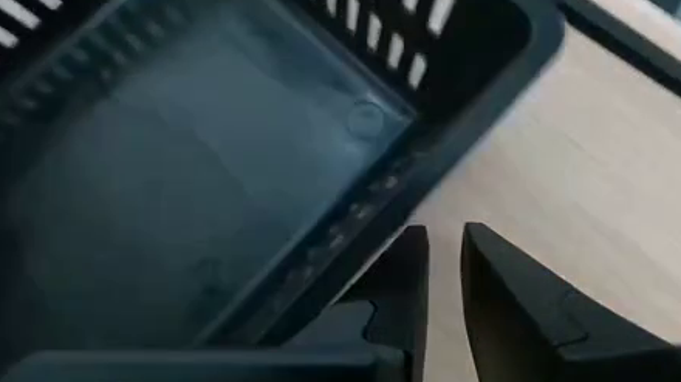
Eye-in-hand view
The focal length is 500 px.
**Question:** What's the distance to the point at 192,95 from the camera position?
**Answer:** 7.5 in

**Question:** What's the distance from my viewpoint to the point at 50,59?
**Answer:** 7.9 in

**Question:** Now find how far the point at 401,115 is from the point at 50,59.
**Answer:** 5.4 in

**Question:** Depth check: which is nearer the camera, the point at 401,115 or the point at 519,337?
**Answer:** the point at 519,337

